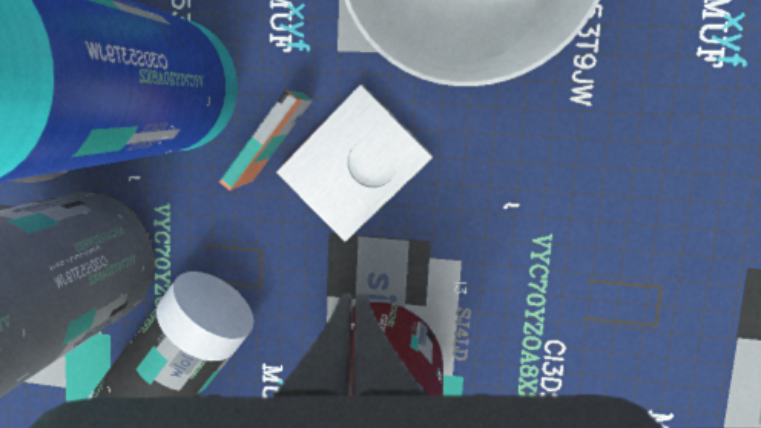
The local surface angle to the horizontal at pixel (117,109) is 90 deg.
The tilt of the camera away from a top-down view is 14 deg.
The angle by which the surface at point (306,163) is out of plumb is 90 deg.
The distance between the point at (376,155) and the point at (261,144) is 6 cm.
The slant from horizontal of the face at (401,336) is 90 deg.
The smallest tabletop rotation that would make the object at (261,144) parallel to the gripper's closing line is 52 deg.
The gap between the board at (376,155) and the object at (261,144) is 1 cm.
